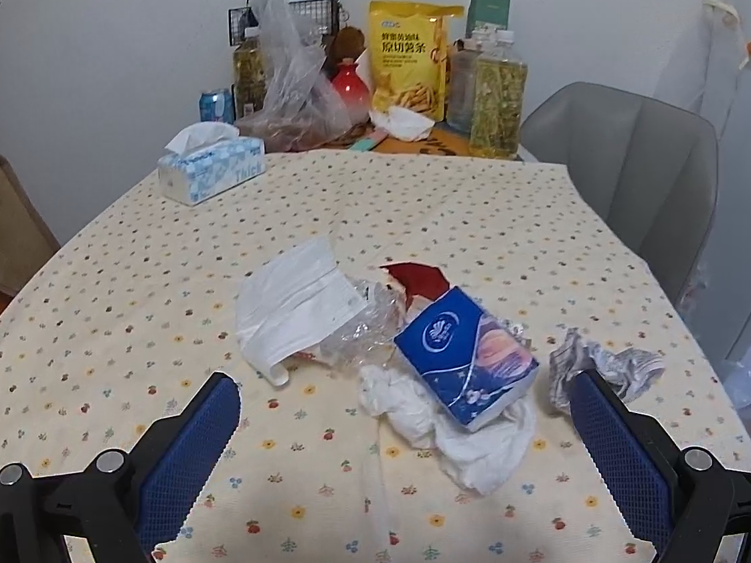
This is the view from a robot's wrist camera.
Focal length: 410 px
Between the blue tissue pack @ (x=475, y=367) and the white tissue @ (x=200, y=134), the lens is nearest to the blue tissue pack.
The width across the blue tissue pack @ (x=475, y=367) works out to 5.3 cm.
